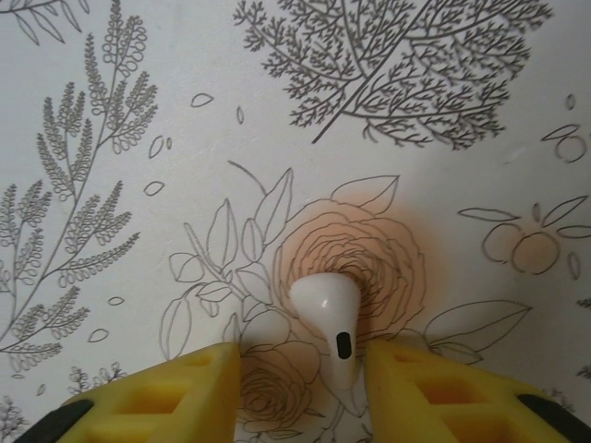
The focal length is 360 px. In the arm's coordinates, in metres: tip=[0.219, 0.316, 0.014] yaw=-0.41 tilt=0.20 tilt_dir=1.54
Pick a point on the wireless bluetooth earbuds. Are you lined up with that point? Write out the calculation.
Wireless bluetooth earbuds: at (328, 318)
Where the gripper would land: (303, 350)
Gap right in the picture ≈ 0.007 m
Gap up in the picture ≈ 0.015 m
Picture right, in the arm's axes = (cos(yaw), sin(yaw)) = (cos(-0.41), sin(-0.41)) = (0.917, -0.399)
Picture up, in the arm's axes = (-sin(yaw), cos(yaw)) = (0.399, 0.917)
Move = gap right × picture right + gap up × picture up = 0.007 × (0.917, -0.399) + 0.015 × (0.399, 0.917) = (0.012, 0.011) m
New position = tip + move = (0.219, 0.316) + (0.012, 0.011) = (0.231, 0.327) m
Length of the move = √(0.012² + 0.011²) = 0.016 m
Lined up (within 0.02 m)? 0.016 < 0.02, so yes
